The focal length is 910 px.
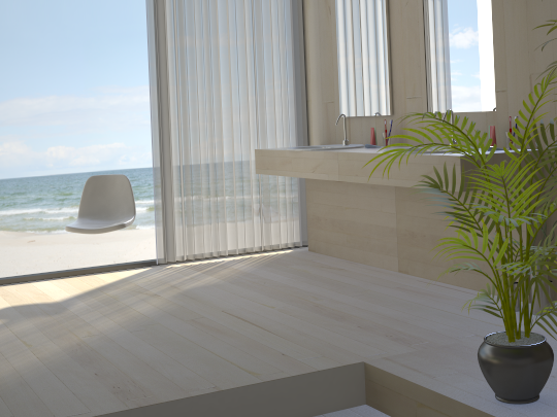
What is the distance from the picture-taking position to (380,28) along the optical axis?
584cm

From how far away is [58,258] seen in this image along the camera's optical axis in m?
16.3

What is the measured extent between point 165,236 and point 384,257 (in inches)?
61.7

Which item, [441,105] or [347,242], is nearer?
[441,105]

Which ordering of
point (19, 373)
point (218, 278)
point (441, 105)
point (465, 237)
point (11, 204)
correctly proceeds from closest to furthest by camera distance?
point (465, 237) → point (19, 373) → point (441, 105) → point (218, 278) → point (11, 204)

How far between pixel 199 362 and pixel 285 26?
11.4 ft

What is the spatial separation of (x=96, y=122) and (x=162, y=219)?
10.3m

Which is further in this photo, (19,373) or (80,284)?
(80,284)

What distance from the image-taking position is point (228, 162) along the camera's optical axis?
656 centimetres

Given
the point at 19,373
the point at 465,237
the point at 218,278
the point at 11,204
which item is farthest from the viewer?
the point at 11,204

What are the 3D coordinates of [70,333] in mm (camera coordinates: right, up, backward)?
(-996, -592, -4590)

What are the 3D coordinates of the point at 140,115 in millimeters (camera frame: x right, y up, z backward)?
(-2451, 1665, -16438)

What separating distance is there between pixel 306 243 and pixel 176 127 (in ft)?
4.39

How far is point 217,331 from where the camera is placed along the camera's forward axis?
4.45 m

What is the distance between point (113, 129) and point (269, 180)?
10.1m

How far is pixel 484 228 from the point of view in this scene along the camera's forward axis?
295cm

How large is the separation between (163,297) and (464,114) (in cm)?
202

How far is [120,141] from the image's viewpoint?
1641 centimetres

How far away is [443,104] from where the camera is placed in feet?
17.6

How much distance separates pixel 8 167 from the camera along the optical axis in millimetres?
15935

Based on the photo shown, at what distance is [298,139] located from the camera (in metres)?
6.81

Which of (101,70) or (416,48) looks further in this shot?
(101,70)

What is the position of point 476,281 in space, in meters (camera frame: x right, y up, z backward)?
(1.08, -0.40, -5.01)
